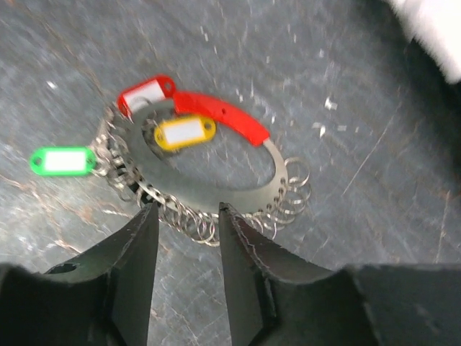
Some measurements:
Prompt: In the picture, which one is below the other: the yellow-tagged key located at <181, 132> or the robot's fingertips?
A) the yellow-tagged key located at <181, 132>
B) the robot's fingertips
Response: B) the robot's fingertips

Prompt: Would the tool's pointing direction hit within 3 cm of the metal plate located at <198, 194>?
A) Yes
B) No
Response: B) No

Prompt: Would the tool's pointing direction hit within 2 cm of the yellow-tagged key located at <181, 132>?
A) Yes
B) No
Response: B) No

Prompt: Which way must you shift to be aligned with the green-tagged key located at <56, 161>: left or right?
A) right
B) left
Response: B) left

